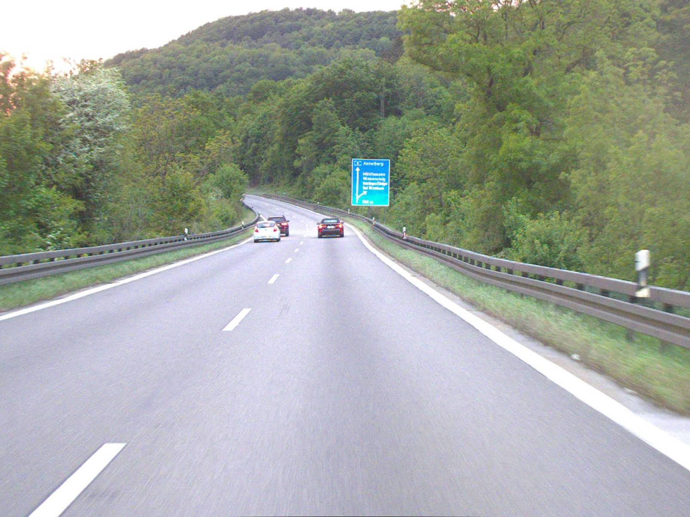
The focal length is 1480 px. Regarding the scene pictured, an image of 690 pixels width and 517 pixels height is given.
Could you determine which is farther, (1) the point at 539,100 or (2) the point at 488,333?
(1) the point at 539,100

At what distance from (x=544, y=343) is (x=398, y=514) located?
42.3ft

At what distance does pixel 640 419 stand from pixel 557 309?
10040 mm

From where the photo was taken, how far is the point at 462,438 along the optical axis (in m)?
11.1

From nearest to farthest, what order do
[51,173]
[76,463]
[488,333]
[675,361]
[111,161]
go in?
[76,463] < [675,361] < [488,333] < [51,173] < [111,161]

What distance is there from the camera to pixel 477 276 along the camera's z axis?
36.3 m

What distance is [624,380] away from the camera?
15.6 metres

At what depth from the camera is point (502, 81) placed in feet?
256

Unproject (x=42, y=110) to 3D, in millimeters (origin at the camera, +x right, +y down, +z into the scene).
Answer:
(-10872, -5267, 53110)

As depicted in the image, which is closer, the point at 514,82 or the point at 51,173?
the point at 51,173

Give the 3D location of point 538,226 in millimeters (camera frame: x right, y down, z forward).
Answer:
(9009, -1484, 68837)

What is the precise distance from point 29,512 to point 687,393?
23.1 feet

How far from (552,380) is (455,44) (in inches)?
2462

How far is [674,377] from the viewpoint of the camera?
45.5 ft

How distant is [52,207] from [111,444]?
42.6 metres

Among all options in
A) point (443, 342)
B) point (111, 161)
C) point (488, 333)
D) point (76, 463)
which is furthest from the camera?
point (111, 161)

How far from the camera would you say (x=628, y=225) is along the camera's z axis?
46.0 m

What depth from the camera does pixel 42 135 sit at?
172 ft

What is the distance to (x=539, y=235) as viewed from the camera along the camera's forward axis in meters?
68.9

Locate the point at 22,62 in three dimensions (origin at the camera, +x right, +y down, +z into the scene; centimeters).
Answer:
(-1192, -720, 5458)

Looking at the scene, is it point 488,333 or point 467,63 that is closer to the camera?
point 488,333

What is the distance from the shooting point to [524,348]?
19.6 m

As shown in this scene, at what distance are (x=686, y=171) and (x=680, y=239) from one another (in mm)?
2078
